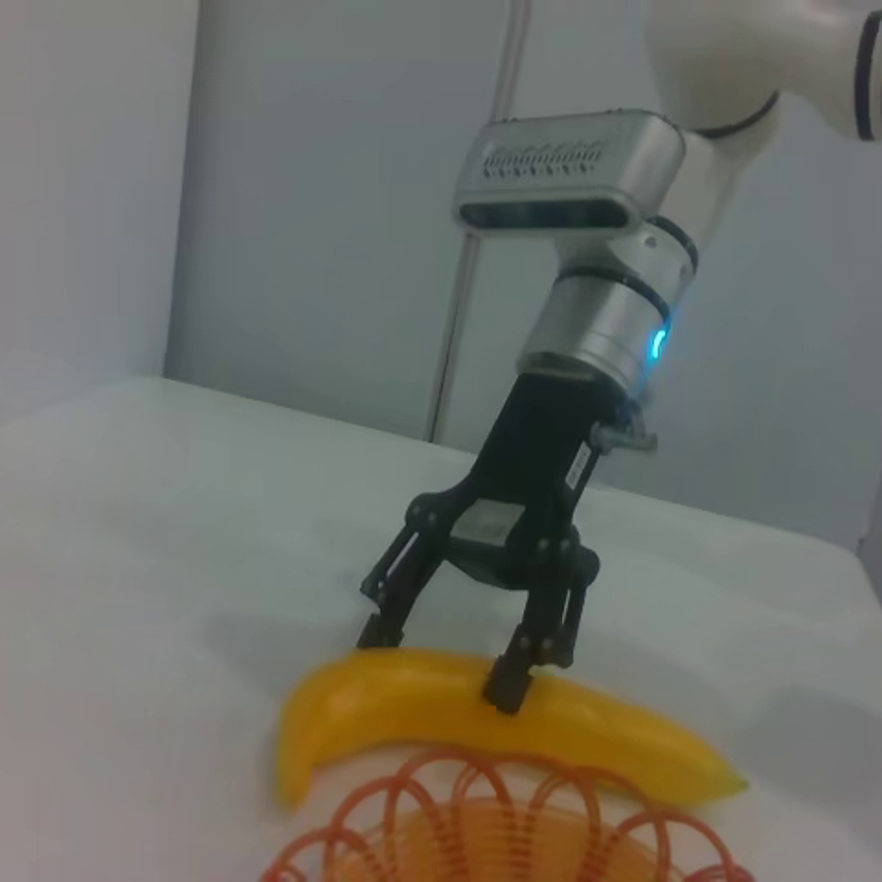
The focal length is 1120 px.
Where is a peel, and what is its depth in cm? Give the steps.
Pixel: (526, 723)
Edge pixels: (277, 729), (682, 726)
Size in pixels = sqrt((682 - 277)^2 + (729 - 726)^2) = 405 px
True size ≈ 17.3 cm
Distance from the camera = focal length * true size / size in pixels = 1120 * 17.3 / 405 = 47.8 cm
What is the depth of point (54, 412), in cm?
83.5
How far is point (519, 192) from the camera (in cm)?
46.6
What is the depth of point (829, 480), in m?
0.898
